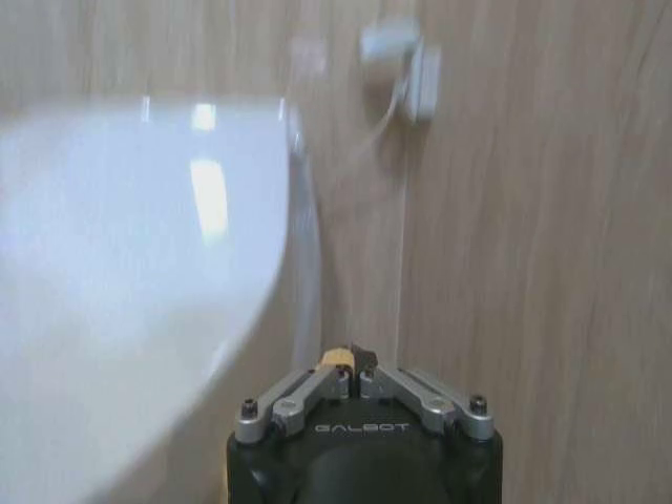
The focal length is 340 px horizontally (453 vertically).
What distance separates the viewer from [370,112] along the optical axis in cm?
72.3

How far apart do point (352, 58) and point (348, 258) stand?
32.3cm

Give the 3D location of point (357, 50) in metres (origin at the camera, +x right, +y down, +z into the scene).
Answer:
(0.034, -0.314, 0.694)

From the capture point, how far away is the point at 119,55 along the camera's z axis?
0.678 metres

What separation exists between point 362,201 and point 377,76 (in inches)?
7.84

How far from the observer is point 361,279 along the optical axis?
31.27 inches

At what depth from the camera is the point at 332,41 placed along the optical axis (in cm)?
68.6

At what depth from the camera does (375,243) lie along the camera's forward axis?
785mm

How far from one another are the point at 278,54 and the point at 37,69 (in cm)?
48.5

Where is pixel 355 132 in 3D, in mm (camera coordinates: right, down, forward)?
(31, -198, 731)

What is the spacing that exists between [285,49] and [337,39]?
108 mm

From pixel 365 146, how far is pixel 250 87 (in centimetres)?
25.8

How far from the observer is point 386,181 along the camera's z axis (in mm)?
764

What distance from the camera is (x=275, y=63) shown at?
27.27 inches

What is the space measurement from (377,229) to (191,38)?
48.8 centimetres

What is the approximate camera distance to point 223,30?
2.225 ft

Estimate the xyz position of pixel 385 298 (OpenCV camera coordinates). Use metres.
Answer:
(0.106, 0.076, 0.804)

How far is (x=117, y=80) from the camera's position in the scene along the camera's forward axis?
68.8cm
